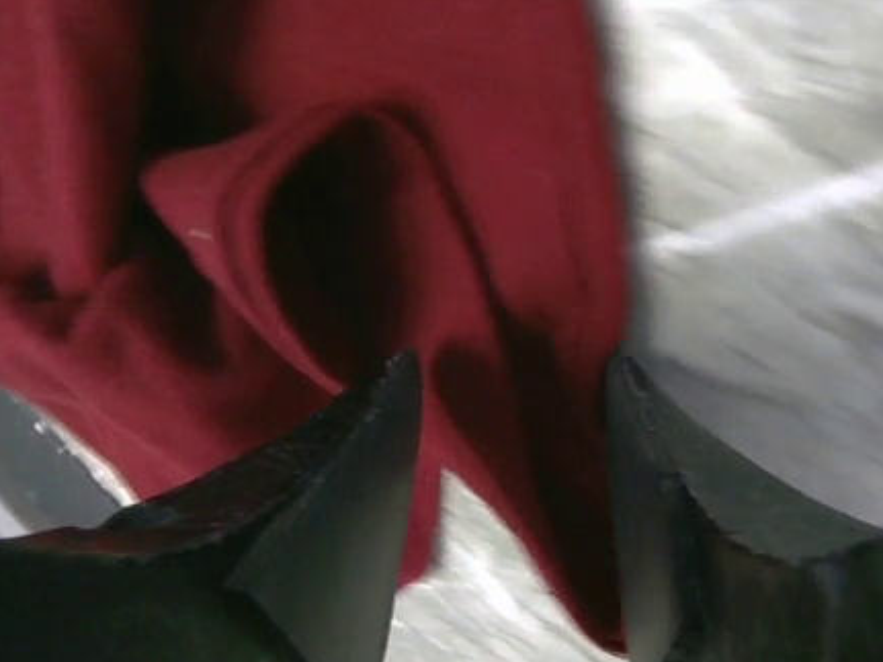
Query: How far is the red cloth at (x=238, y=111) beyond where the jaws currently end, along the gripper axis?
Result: 4.6cm
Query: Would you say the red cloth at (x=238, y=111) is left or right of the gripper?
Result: left
